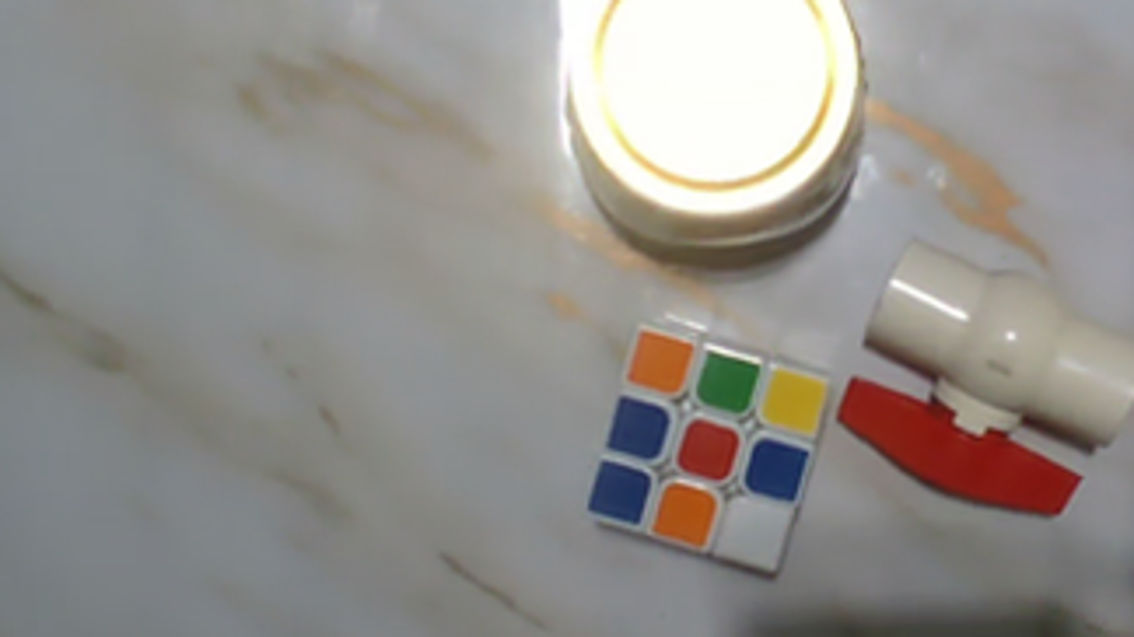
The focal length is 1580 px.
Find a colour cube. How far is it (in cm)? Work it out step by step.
Position in the image: (719, 411)
Edge pixels: (614, 416), (807, 477)
Apparent span = √((807 - 614)² + (477 - 416)²) = 202 px
Physical span ≈ 5.4 cm
Distance from the camera = focal length · physical span / apparent span = 1580 · 5.4 / 202 = 42.2 cm
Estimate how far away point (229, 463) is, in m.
0.470
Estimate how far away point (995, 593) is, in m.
0.477
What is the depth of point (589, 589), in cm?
47.4
